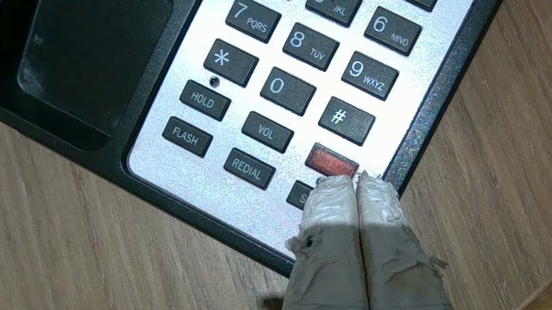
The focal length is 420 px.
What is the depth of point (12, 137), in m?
0.163
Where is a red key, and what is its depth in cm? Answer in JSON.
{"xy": [331, 162], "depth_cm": 12.9}
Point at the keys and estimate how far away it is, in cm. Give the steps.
Pixel: (290, 95)
Opposite edges: (266, 80), (309, 102)
Size in the image = √((309 - 266)² + (102 - 80)²) = 48 px
Physical size ≈ 1.5 cm
Depth = focal length × physical size / size in the image = 420 × 1.5 / 48 = 13.1 cm
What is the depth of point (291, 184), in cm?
13.0
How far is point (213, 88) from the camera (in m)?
0.131
